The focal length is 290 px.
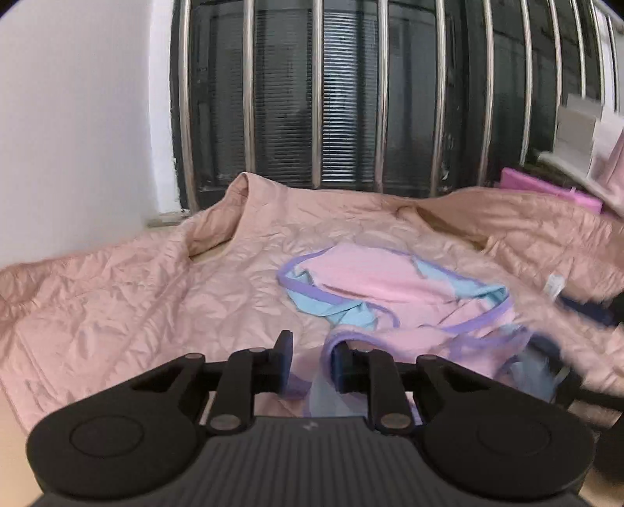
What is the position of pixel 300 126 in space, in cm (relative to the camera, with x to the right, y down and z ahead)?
(-2.7, -31.2, 60.3)

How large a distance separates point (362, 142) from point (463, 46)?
0.388m

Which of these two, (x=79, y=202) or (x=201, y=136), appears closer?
(x=79, y=202)

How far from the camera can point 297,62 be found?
1.734ft

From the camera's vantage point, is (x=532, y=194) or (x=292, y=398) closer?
(x=292, y=398)

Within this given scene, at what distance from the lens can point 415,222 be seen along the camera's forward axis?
538mm

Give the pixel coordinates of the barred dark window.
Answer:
(351,97)

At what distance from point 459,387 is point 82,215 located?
52.9 centimetres

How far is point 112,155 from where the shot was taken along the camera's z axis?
17.28 inches

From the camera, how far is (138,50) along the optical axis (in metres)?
0.431

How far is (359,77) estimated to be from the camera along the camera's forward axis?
0.563 meters

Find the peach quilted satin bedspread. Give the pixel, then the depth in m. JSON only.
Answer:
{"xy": [116, 304], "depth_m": 0.296}

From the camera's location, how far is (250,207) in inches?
19.20

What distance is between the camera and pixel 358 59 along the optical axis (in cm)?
54.1

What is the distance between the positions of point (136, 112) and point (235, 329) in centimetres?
56.0

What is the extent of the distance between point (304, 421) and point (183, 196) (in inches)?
27.82

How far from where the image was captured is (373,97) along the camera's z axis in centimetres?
58.9

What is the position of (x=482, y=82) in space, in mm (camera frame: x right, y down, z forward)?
(395, -426, 496)

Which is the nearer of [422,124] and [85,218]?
[85,218]
